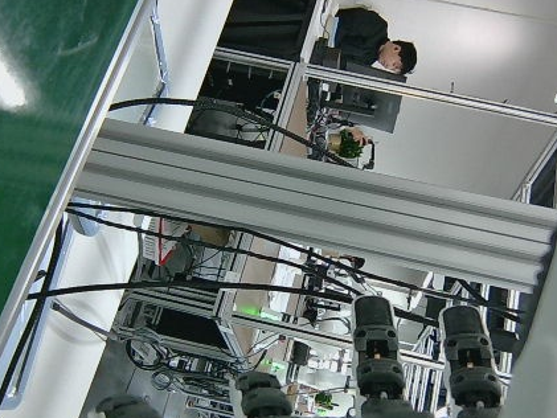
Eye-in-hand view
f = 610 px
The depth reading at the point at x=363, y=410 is 200 mm.
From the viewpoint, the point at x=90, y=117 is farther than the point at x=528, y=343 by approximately 247 mm.
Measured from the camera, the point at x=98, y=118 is 344 mm away.
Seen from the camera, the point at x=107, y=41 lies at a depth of 336 mm.
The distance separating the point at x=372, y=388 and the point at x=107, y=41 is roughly 229 mm.
